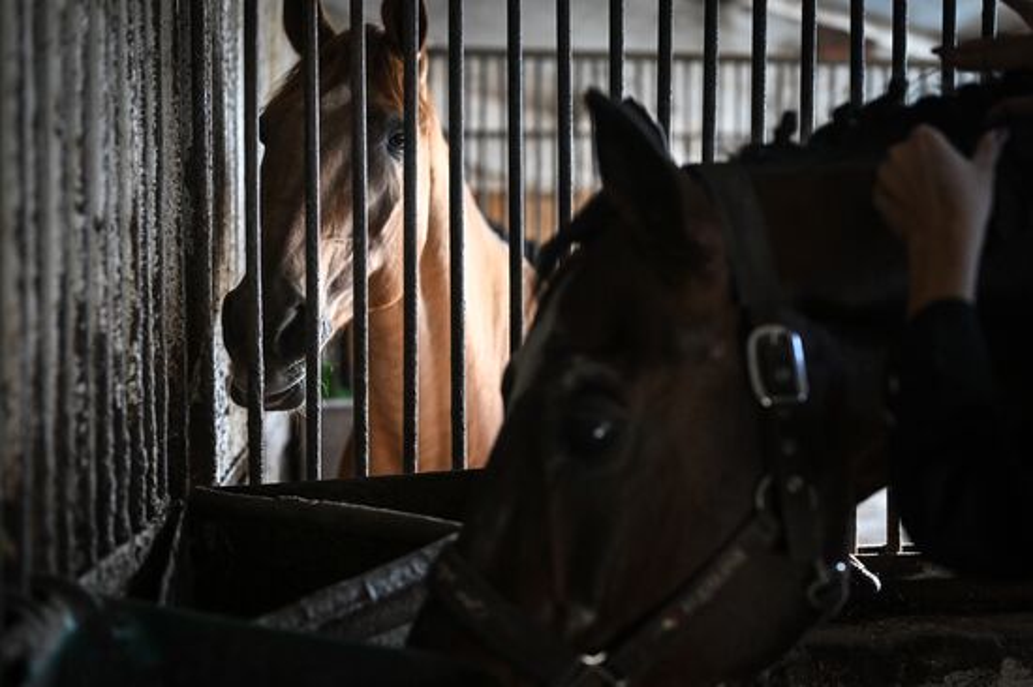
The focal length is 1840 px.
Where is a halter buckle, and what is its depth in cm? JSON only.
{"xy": [776, 366], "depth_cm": 122.9}
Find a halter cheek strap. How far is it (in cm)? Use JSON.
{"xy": [776, 374], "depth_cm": 122.9}
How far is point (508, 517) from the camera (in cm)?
124.6
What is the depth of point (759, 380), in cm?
123.2
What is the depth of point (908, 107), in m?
1.327
